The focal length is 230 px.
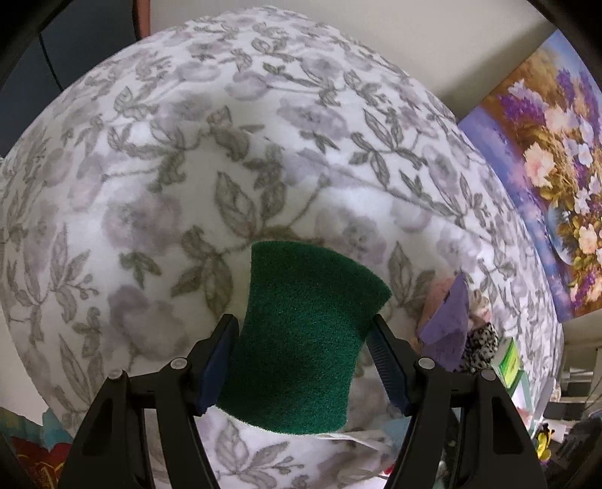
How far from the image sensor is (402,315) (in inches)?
6.95

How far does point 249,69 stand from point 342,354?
29.8 centimetres

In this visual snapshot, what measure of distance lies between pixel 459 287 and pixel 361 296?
0.093 meters

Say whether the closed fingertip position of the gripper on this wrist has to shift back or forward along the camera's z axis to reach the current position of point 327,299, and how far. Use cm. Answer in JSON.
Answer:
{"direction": "back", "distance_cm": 2.6}

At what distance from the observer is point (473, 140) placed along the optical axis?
0.923ft

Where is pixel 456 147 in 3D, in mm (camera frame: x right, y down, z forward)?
(239, -169, 262)

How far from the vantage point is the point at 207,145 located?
0.542 feet

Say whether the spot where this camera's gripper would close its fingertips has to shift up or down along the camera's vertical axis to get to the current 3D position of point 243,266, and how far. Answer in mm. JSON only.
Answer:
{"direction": "up", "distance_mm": 29}

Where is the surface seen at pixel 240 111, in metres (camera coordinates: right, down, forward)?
(-0.056, -0.141, 0.183)

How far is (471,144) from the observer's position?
283 mm

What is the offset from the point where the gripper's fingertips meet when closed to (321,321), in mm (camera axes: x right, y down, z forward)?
(10, -6, -29)

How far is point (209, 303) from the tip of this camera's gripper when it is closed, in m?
0.062

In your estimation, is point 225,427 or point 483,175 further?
point 483,175

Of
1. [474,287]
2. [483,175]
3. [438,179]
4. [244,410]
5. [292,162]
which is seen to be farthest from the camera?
[483,175]

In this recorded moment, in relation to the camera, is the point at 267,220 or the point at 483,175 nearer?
the point at 267,220

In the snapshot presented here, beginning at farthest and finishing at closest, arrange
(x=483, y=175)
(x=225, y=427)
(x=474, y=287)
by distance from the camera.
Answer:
(x=483, y=175) > (x=474, y=287) > (x=225, y=427)

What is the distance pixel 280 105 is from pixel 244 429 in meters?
0.285

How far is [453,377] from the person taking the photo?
64 millimetres

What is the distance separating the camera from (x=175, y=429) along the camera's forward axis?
0.043m

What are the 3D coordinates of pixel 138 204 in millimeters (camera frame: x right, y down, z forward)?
(-125, -42, 144)

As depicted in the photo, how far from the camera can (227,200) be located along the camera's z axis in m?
0.162

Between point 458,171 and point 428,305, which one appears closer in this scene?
point 428,305

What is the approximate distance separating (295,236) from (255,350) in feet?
0.307

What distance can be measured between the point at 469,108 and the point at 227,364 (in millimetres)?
534

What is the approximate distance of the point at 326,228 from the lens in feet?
0.576

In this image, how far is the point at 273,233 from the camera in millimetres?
165

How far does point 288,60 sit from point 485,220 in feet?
1.128
